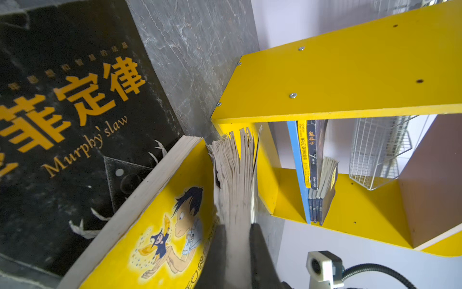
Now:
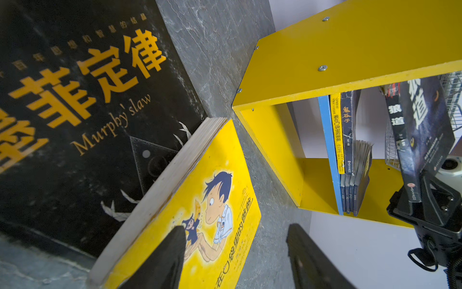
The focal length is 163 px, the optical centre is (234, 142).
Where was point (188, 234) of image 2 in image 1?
[157, 248]
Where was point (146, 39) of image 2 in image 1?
[126, 65]
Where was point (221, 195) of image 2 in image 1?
[192, 208]
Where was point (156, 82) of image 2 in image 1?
[134, 104]
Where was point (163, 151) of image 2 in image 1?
[137, 169]
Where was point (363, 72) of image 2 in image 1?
[324, 105]
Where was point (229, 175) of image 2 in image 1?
[200, 189]
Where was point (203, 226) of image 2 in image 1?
[172, 240]
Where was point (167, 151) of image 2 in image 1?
[141, 168]
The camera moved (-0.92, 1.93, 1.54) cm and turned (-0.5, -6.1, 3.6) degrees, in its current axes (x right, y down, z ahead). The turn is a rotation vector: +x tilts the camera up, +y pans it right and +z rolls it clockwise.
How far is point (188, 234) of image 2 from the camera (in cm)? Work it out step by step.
In image 1: (157, 248)
Lens distortion: small, but non-square pixels can throw off triangulation
Depth by eye: about 14.1 cm
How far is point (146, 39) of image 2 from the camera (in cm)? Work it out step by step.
In image 1: (126, 65)
Lens distortion: small, but non-square pixels can throw off triangulation
Depth by eye: about 12.2 cm
